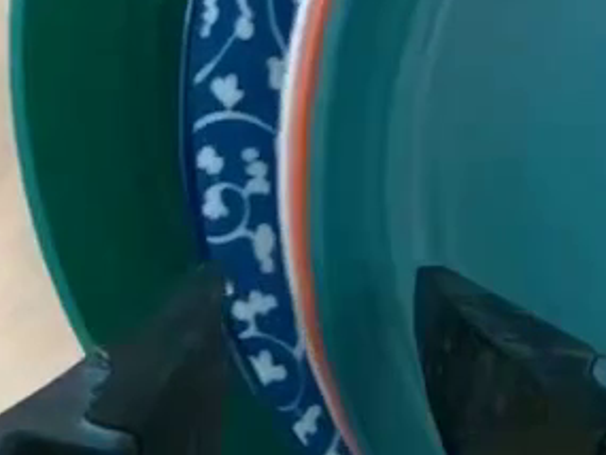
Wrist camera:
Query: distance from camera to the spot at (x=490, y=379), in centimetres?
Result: 8.2 centimetres
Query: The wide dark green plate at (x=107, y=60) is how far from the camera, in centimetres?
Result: 12.2 centimetres
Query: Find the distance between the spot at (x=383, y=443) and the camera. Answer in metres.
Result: 0.109 metres
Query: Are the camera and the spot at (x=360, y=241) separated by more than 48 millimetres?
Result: yes
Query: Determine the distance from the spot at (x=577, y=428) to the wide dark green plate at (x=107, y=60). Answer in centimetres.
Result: 9.6 centimetres
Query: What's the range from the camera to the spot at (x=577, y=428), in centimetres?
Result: 6.5 centimetres
